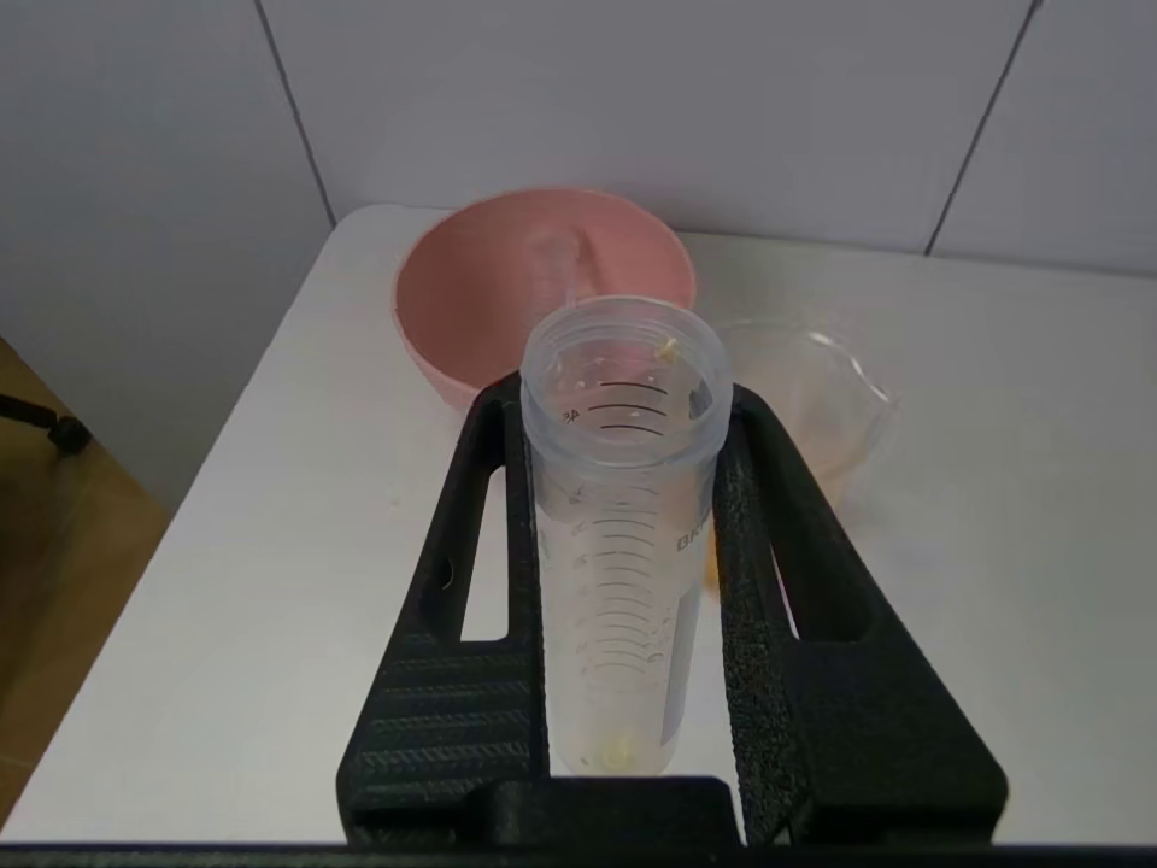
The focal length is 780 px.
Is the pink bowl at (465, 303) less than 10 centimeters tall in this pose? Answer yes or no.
yes

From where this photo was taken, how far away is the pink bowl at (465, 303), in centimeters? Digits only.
43.5

